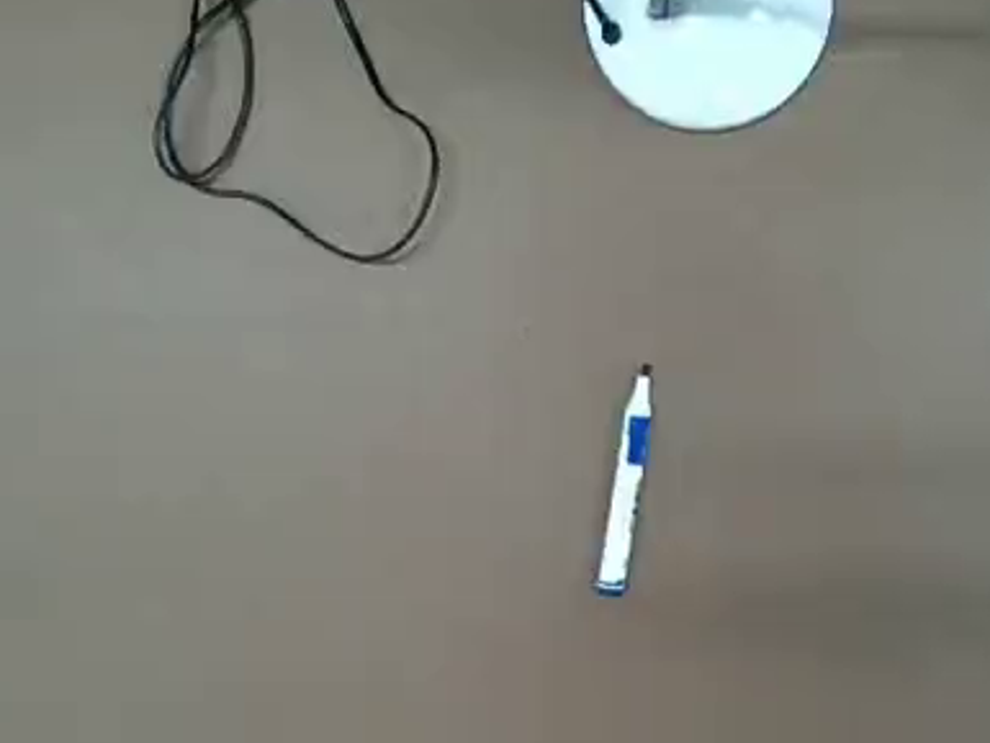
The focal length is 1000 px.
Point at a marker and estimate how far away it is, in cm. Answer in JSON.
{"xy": [639, 410], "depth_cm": 58.6}
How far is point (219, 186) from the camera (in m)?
0.58
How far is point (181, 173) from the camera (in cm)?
57.8
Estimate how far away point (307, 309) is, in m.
0.59
